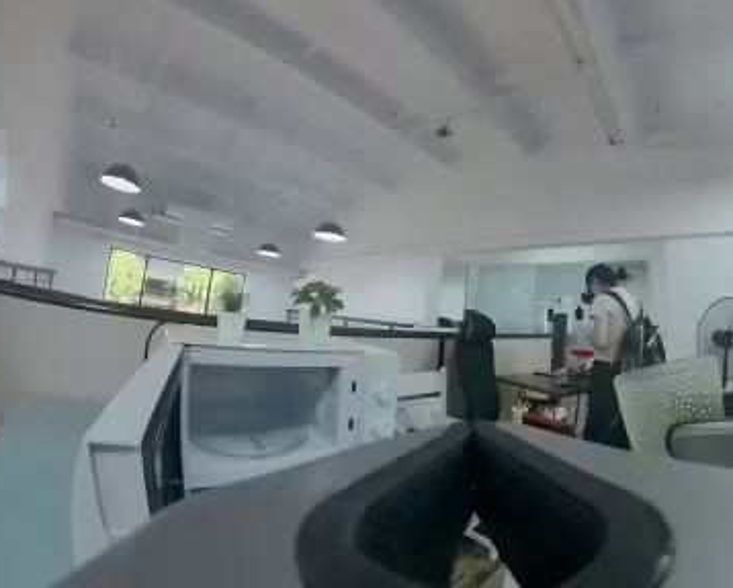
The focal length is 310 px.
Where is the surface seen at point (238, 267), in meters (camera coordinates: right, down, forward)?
(-2.543, -0.489, 6.273)

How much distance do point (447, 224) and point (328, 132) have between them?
2.168 m

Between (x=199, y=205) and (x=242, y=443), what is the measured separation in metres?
5.776

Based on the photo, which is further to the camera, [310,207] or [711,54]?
[310,207]

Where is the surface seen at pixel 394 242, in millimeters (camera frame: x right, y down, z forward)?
(434, -838, 5060)

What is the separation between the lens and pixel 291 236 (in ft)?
21.509

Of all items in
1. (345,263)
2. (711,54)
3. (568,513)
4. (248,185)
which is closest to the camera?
(568,513)

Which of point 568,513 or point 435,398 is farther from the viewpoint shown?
point 435,398

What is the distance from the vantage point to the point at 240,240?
623.0 cm

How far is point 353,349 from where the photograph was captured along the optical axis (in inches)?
26.10

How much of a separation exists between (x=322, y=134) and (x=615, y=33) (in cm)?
374.2

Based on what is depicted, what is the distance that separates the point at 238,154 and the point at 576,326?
19.268 ft

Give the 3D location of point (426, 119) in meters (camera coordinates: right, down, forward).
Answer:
(0.671, -2.236, 3.558)

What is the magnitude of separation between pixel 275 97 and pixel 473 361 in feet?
12.623

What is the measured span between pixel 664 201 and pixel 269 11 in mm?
4573

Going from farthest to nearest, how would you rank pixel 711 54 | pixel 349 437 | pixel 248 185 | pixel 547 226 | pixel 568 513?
1. pixel 248 185
2. pixel 547 226
3. pixel 711 54
4. pixel 349 437
5. pixel 568 513

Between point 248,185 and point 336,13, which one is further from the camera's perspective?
point 248,185

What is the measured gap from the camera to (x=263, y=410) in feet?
2.507

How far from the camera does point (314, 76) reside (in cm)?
305.9

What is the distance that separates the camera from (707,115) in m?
1.570

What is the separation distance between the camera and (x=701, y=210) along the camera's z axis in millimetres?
1887

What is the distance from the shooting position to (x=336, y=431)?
0.641 metres

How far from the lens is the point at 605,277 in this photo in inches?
57.16
